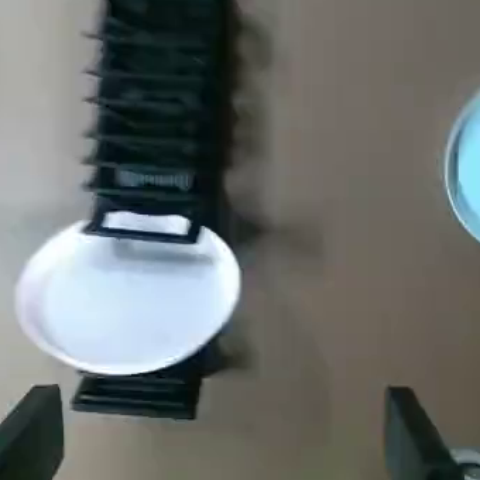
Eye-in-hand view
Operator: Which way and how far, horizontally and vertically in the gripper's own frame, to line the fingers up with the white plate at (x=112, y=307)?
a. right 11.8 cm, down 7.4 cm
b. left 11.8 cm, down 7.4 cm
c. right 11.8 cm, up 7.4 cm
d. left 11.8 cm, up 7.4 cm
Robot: b.
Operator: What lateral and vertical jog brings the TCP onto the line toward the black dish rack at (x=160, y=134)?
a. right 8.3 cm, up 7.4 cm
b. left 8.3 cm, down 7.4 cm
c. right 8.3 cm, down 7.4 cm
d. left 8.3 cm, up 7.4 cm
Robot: d.
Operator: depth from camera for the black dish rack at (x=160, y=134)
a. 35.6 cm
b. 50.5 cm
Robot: b.
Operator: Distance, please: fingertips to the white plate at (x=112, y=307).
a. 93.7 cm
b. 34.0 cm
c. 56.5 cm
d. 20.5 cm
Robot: b.
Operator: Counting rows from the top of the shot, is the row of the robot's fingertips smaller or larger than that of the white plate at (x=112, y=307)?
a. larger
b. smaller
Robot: a.
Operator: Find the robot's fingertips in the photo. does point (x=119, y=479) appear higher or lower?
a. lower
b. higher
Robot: a.
